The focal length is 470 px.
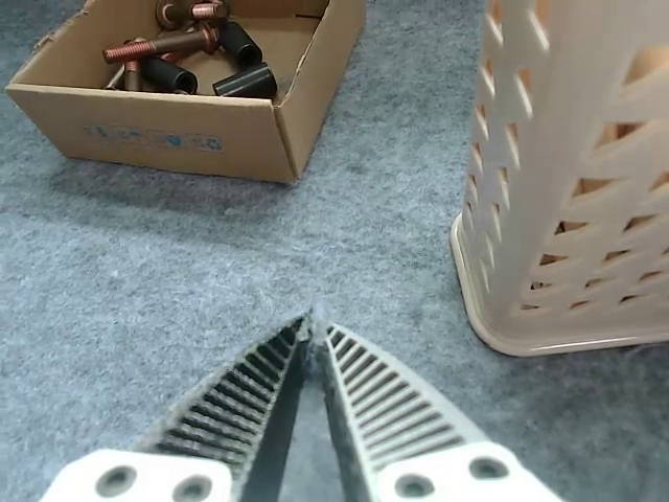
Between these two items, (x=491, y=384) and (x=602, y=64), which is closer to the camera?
(x=602, y=64)

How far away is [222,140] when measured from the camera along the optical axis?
22.6 centimetres

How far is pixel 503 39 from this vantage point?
11.5 cm

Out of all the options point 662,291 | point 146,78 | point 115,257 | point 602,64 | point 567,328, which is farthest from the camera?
point 146,78

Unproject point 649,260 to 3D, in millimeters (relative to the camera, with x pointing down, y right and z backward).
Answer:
(3, 87, -130)

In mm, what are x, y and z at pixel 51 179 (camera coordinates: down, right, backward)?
(-41, -162, -273)

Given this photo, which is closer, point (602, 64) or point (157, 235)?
point (602, 64)

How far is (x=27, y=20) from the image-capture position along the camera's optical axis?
387 millimetres

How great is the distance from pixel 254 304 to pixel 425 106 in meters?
0.146

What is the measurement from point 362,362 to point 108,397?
0.438 feet

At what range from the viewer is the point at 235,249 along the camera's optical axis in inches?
8.91

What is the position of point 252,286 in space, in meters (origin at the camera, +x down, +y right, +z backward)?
(0.016, -0.037, -0.214)

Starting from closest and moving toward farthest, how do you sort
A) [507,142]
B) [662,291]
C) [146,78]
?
[507,142] < [662,291] < [146,78]

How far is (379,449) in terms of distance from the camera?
0.085m

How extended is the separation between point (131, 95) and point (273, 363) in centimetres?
16.6

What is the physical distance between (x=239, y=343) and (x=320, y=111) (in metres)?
0.130

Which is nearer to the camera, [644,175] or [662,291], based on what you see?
[644,175]

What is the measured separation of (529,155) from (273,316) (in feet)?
0.420

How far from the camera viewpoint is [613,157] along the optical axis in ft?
0.311

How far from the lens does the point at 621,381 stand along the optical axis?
169 millimetres

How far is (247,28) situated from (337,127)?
0.126 metres

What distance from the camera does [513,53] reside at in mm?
109

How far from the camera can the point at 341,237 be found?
0.221m
